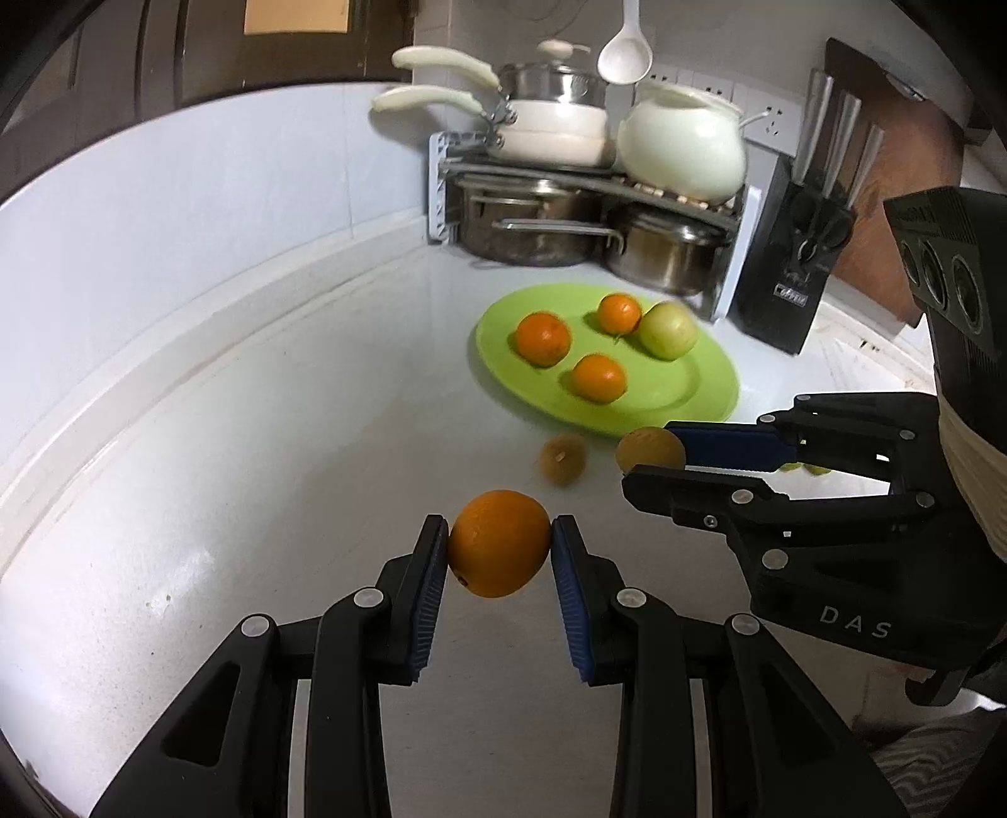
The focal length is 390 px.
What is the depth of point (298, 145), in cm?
27.7
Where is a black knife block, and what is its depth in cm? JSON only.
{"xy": [788, 265], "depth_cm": 31.4}
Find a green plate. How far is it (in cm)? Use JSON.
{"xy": [693, 387], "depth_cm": 28.1}
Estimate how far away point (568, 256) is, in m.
0.459
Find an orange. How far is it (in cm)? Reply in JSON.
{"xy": [498, 543], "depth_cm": 10.8}
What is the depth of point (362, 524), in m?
0.193
